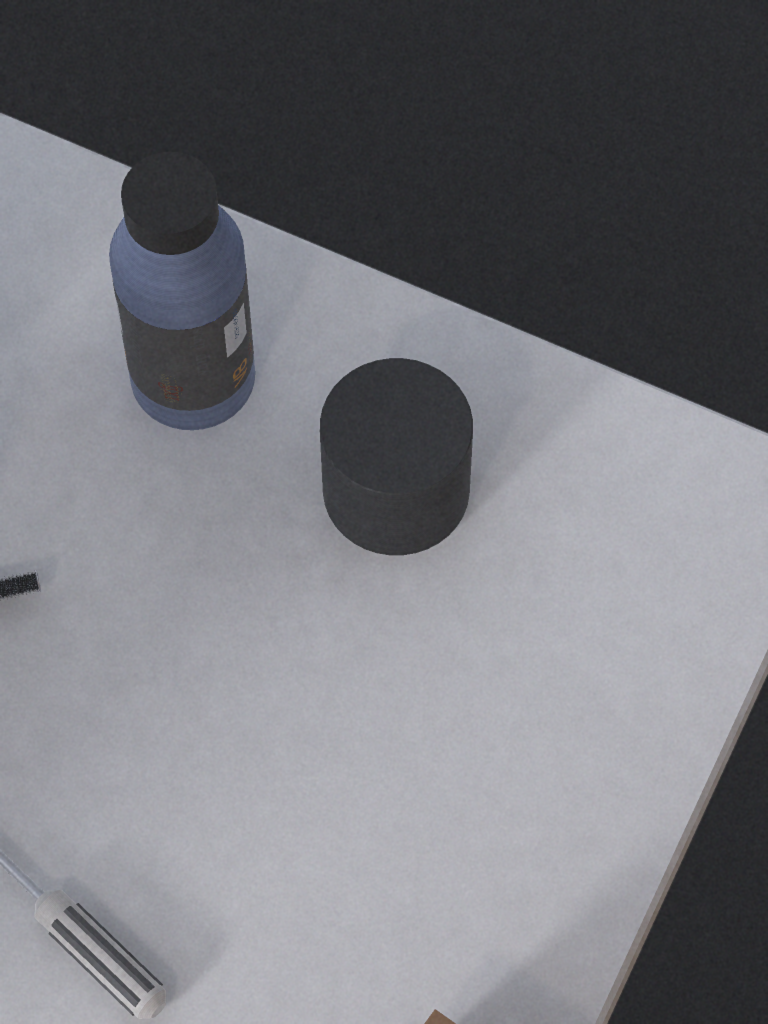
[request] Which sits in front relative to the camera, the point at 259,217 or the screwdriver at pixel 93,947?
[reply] It looks like the screwdriver at pixel 93,947 is nearer.
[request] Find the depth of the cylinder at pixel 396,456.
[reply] Approximately 95.2 cm.
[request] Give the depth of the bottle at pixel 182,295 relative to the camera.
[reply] Roughly 93.1 cm.
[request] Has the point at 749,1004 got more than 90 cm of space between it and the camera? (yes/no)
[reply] Yes
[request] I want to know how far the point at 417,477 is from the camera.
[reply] It's 94.9 cm away.
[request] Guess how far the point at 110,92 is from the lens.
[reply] Roughly 206.0 cm.
